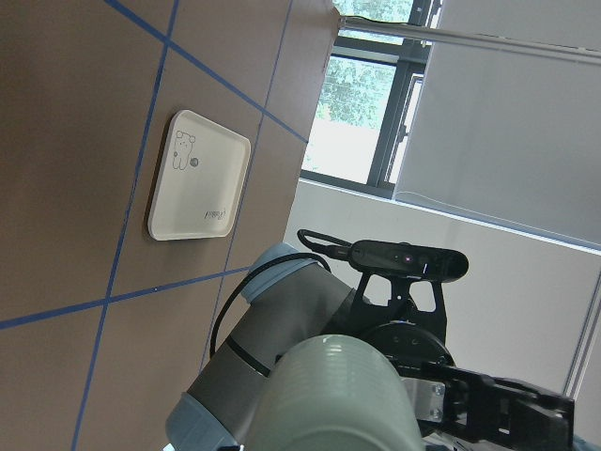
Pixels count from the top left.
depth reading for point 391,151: 2.599 m
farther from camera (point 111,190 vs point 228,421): point 111,190
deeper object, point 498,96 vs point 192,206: point 498,96
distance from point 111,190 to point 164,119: 0.144 m
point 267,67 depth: 0.969 m
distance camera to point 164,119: 0.679 m
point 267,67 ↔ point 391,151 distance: 1.744 m
